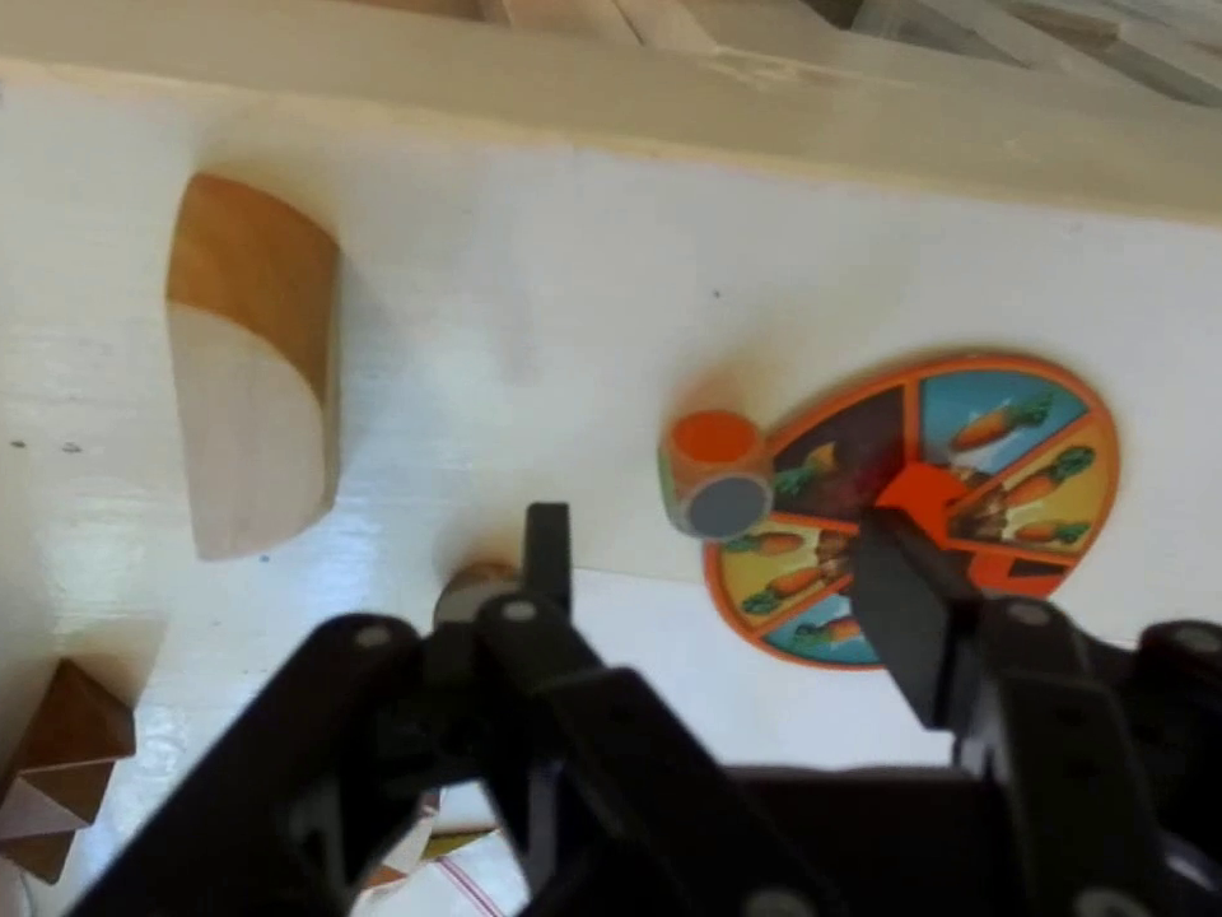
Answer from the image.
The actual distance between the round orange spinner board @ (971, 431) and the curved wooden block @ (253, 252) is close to 5.8 inches.
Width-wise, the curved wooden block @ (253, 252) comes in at 1.0 inches.
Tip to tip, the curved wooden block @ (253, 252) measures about 2.5 inches.
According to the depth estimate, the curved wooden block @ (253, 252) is 5.8 inches from the camera.
